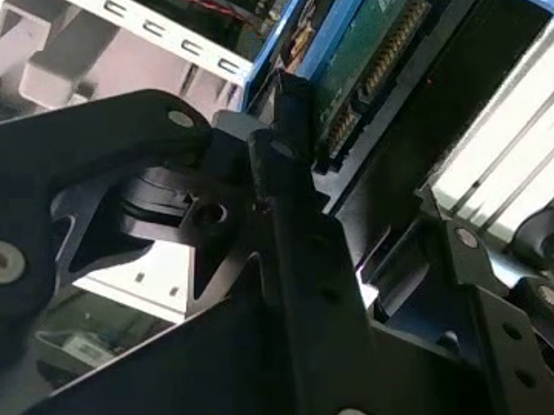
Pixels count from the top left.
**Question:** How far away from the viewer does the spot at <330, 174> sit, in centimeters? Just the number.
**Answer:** 12.9

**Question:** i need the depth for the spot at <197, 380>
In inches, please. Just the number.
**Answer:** 2.8

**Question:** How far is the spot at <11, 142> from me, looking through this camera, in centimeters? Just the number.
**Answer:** 8.6

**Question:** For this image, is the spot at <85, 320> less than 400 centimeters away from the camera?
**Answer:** Yes

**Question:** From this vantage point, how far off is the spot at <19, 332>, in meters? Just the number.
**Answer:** 0.067

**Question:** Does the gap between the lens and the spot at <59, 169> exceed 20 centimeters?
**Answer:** No

